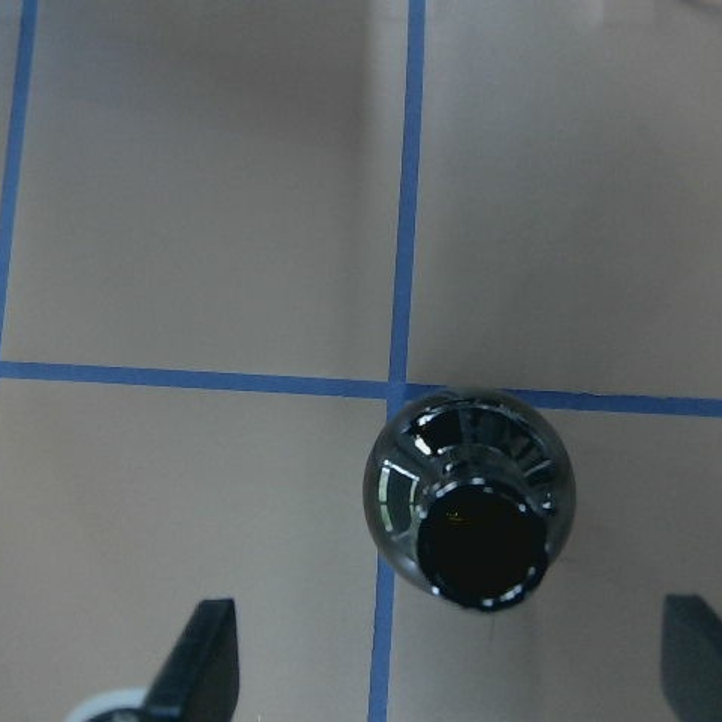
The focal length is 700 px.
### In a straight line, how far is the loose bottle at (479, 503) from the fingertips? Round it.
Approximately 4 cm.

